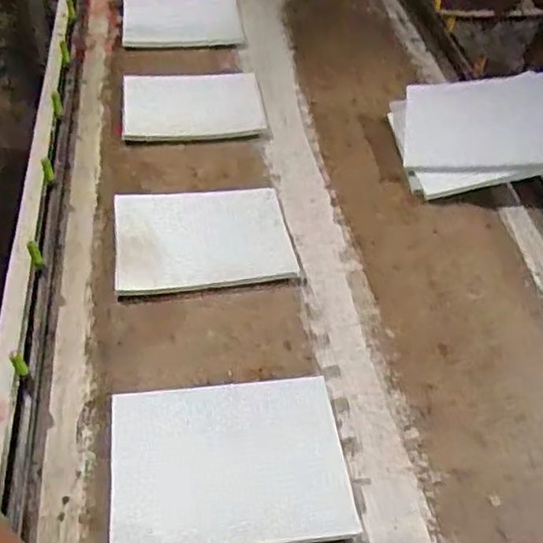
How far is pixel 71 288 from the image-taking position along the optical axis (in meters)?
0.88

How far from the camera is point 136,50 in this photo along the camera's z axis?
1241 mm

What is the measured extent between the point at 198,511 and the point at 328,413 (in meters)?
0.20

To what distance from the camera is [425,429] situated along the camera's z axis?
0.78m

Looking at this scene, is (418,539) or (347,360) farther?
(347,360)

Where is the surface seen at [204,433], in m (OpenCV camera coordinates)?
(-0.081, 0.197, 0.752)

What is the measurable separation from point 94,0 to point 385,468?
1.13 meters

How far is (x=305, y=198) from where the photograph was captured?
102.5 centimetres

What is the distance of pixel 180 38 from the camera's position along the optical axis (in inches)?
50.05

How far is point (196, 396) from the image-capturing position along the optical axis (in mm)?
782

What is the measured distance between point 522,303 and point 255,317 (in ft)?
1.29

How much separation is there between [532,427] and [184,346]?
0.46 m

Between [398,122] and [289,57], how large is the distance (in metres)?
0.27

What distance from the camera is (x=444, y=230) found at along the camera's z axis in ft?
3.28

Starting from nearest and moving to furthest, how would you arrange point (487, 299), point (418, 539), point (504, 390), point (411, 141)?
point (418, 539) < point (504, 390) < point (487, 299) < point (411, 141)

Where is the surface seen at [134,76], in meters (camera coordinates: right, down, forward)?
(-0.261, -0.372, 1.184)

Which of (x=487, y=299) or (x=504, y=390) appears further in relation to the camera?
(x=487, y=299)

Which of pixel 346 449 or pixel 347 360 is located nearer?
pixel 346 449

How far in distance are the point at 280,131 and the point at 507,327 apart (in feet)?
1.61

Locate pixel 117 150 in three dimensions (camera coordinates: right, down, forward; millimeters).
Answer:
(-264, -207, 1065)

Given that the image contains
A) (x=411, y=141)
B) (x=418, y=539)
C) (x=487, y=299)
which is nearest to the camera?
(x=418, y=539)

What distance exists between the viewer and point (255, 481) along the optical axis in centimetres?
71.5

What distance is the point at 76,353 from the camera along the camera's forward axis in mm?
820
